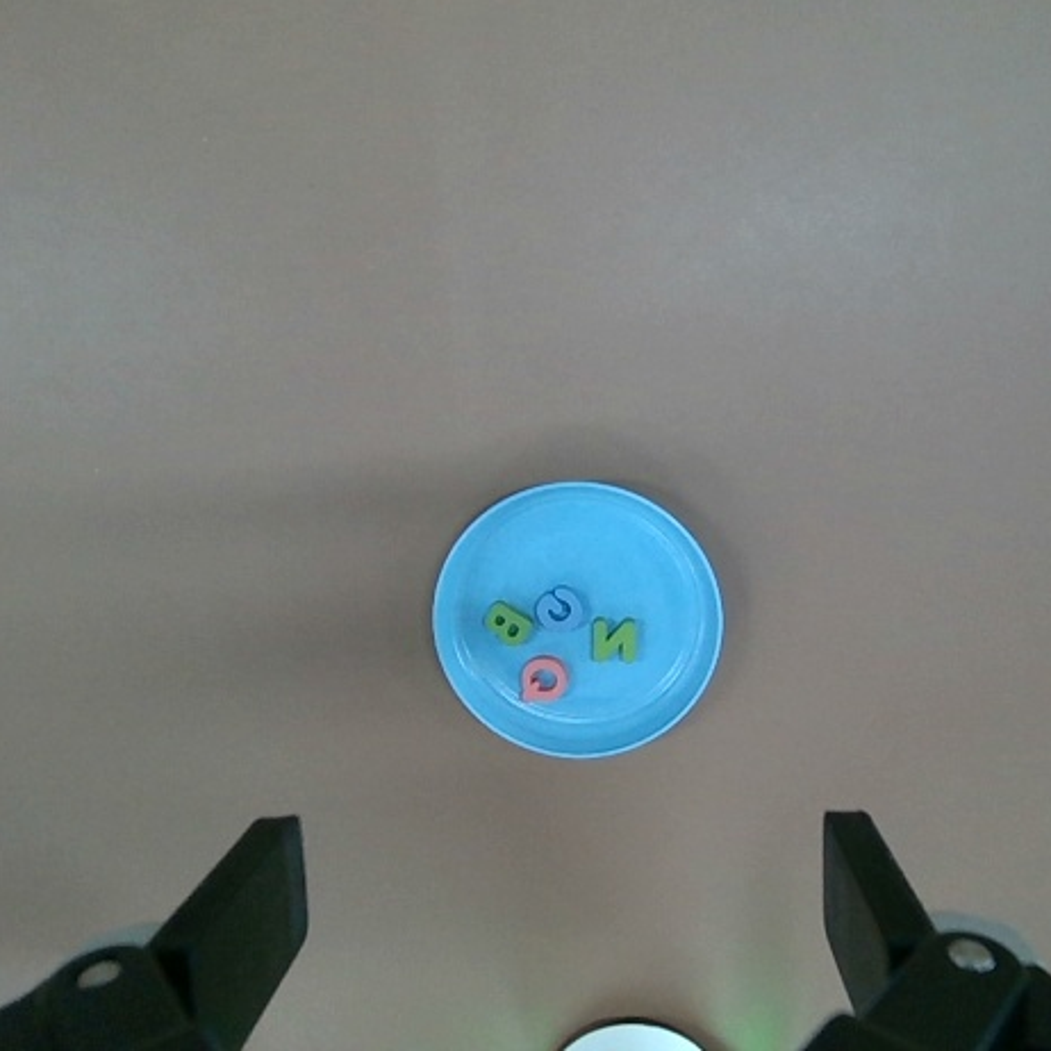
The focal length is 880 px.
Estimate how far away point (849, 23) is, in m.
0.546
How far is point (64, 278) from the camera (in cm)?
58.9
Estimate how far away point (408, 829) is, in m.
0.660
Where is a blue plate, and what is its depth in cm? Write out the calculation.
Pixel: (578, 606)
Edge pixels: (433, 619), (722, 619)
Size in the image = 722 − 433 = 289 px
Real size ≈ 19.7 cm
Depth = focal length × real size / size in the image = 880 × 19.7 / 289 = 60.0 cm
